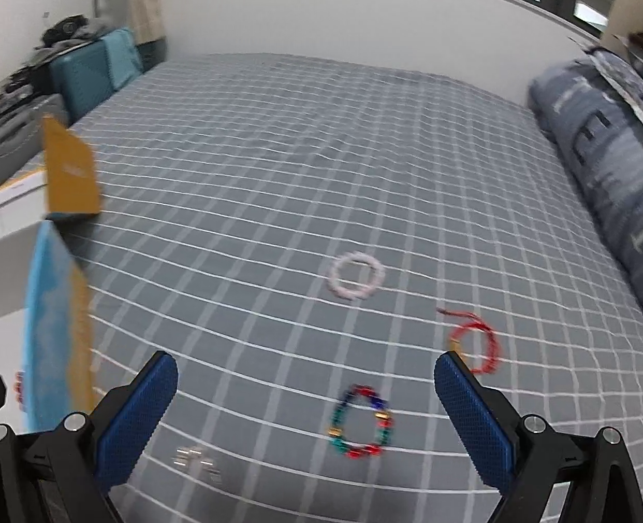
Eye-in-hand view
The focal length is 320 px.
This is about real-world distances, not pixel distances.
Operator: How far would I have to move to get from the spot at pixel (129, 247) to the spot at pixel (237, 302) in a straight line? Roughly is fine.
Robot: 19 cm.
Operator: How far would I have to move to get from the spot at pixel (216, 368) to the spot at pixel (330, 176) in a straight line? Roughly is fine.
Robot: 38 cm.
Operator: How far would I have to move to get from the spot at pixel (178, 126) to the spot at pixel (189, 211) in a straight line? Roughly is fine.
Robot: 37 cm.
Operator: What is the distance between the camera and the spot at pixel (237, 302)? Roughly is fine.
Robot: 34 cm.
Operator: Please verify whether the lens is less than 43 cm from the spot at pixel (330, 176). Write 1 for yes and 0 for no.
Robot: 0
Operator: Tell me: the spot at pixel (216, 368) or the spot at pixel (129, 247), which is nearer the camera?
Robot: The spot at pixel (216, 368).
